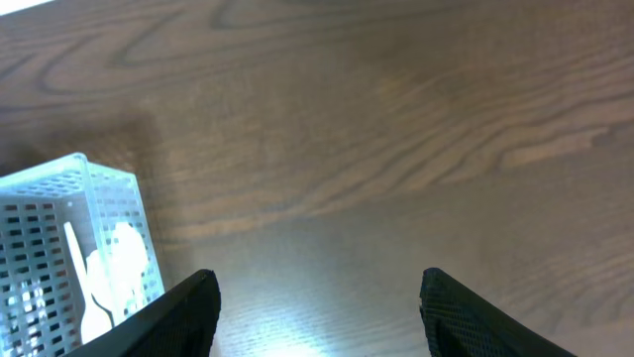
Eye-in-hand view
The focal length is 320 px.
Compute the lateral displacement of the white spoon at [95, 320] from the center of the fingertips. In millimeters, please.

255 mm left

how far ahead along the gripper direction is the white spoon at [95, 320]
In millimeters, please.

194 mm

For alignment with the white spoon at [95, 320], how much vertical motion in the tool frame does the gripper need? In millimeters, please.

234 mm down

